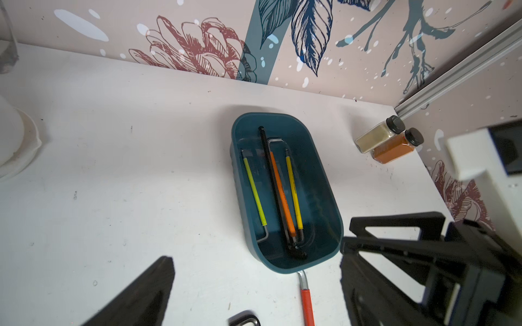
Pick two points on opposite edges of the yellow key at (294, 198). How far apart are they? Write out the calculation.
Physical size ≈ 14.3 cm
Edge pixels: (287, 155), (300, 230)
Apparent size = √((300 - 287)² + (230 - 155)²) = 76 px
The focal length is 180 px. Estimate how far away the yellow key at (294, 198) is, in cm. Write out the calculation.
Distance = focal length · physical size / apparent size = 180 · 14.3 / 76 = 33.9 cm
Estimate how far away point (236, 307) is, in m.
0.260
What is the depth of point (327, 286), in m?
0.319
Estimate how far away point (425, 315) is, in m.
0.109
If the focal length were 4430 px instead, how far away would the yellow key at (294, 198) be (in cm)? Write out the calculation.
Distance = focal length · physical size / apparent size = 4430 · 14.3 / 76 = 833.5 cm
